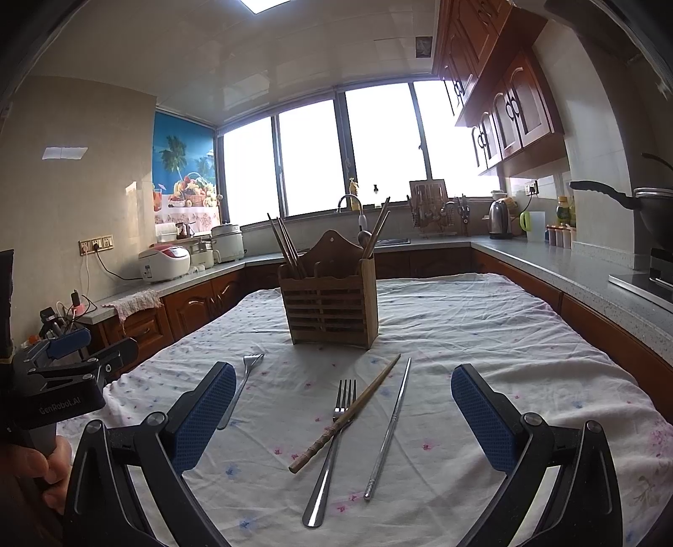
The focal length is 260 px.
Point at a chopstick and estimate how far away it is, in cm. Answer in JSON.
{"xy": [365, 396], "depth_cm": 27.2}
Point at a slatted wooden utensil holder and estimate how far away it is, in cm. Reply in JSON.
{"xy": [332, 306], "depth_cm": 40.0}
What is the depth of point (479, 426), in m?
0.07
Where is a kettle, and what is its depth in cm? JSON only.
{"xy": [499, 215], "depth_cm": 125.2}
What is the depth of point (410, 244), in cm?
142.3
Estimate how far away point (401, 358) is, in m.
0.35
